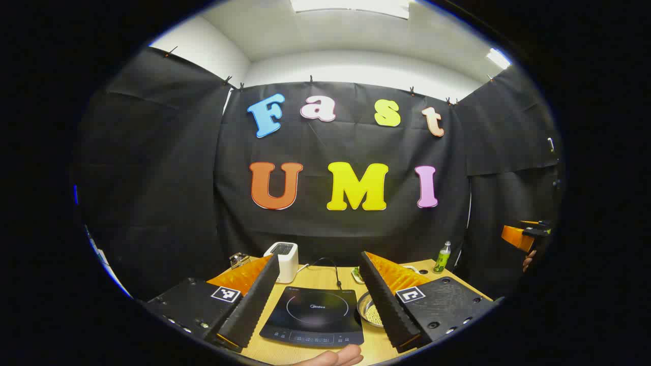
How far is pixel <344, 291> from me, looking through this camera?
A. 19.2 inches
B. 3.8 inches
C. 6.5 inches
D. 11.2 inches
A
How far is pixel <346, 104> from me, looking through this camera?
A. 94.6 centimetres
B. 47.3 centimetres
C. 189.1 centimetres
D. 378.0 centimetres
A
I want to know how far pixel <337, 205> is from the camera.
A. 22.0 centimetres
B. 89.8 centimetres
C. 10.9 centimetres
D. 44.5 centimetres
B
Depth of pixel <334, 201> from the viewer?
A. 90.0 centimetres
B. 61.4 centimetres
A
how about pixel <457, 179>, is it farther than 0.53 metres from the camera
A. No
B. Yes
B
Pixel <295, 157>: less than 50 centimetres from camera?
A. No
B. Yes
A
